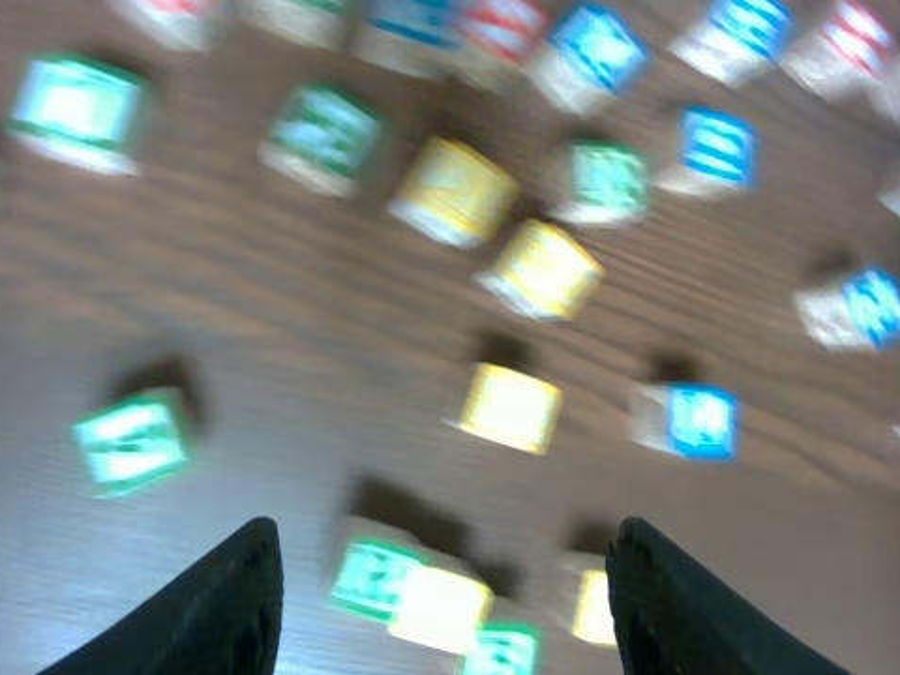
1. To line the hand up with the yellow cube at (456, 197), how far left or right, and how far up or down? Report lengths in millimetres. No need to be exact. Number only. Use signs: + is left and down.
-7, -14
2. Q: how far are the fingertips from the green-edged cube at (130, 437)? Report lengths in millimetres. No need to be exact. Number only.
163
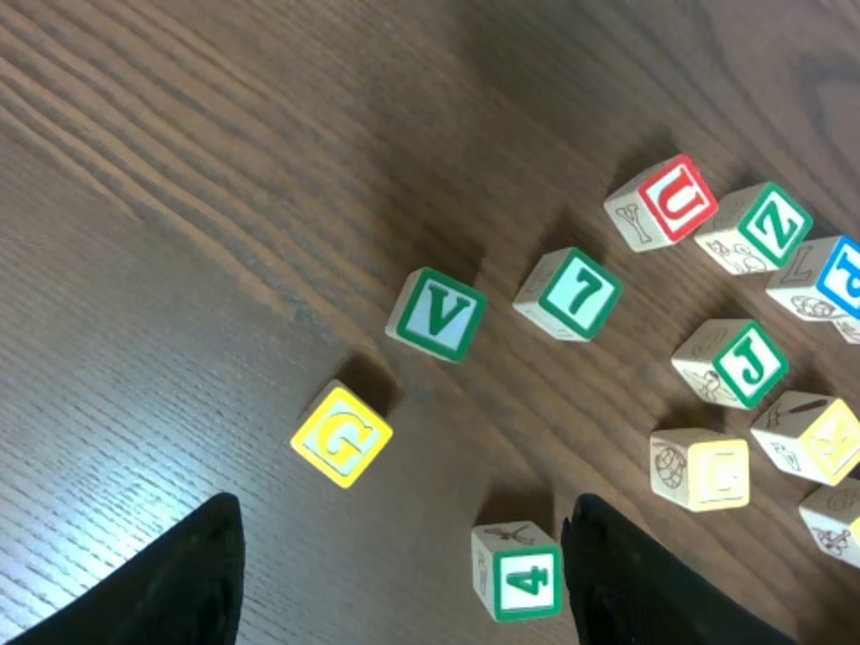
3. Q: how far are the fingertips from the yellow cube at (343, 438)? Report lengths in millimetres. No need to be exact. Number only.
135
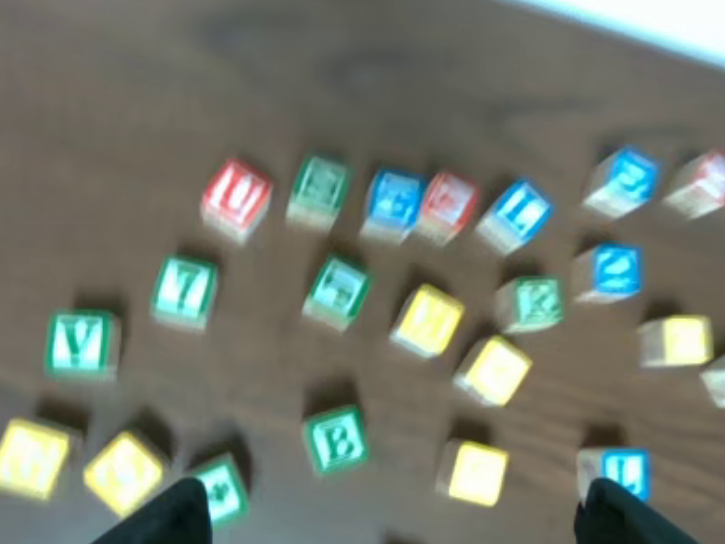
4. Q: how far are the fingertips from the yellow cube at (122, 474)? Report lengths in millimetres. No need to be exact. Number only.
265
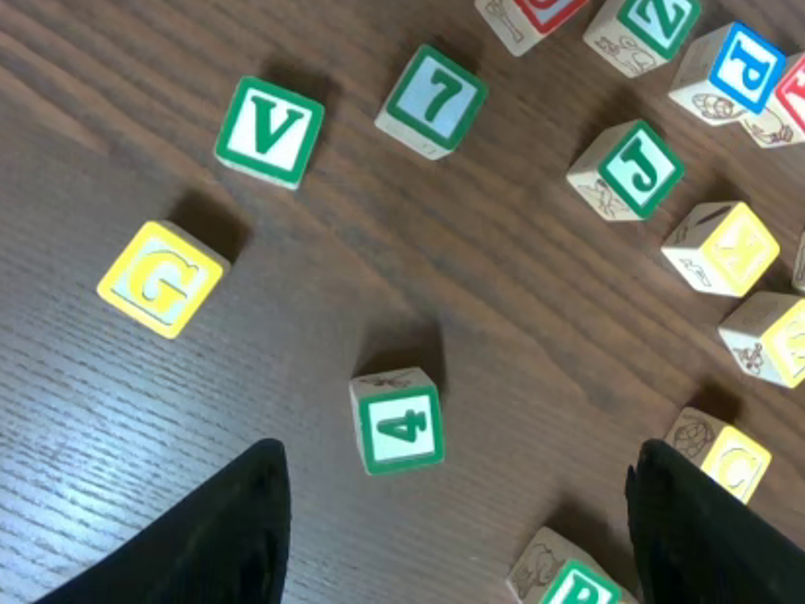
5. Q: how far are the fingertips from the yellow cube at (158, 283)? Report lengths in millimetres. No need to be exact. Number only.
153
